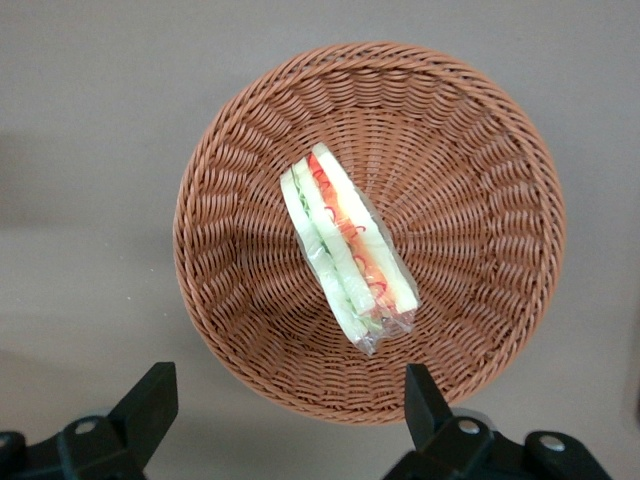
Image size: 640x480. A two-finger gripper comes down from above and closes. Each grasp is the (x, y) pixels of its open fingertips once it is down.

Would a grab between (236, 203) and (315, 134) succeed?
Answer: No

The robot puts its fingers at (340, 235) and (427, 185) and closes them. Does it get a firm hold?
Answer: No

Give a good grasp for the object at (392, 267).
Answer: [[318, 304], [410, 251]]

